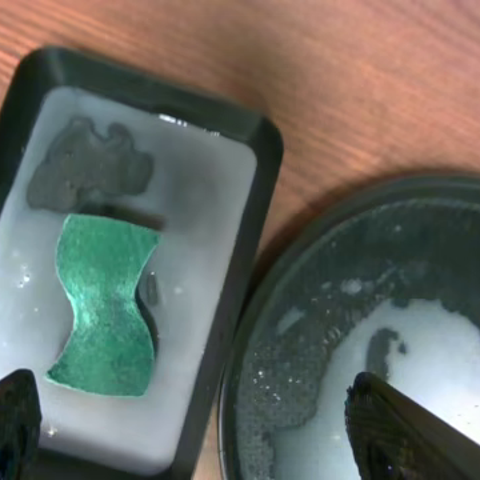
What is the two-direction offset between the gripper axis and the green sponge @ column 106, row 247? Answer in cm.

left 5.7, down 5.7

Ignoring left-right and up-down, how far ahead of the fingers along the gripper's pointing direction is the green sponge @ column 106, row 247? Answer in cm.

18.3

